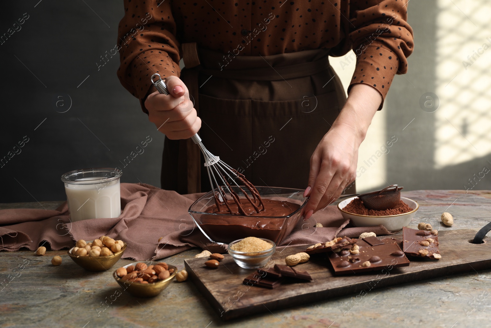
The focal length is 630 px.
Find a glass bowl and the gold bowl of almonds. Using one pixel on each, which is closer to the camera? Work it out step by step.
Glass bowl: at (248, 223), depth ≈ 98.7 cm
Gold bowl of almonds: at (144, 277), depth ≈ 85.7 cm
Comparison: 85.7 < 98.7
Closer: gold bowl of almonds
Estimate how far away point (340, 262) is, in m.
0.890
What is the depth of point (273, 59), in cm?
124.9
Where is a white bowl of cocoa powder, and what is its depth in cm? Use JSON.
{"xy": [379, 216], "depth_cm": 105.8}
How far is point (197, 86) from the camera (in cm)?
129.0
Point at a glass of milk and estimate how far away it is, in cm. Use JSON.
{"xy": [93, 193], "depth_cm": 108.7}
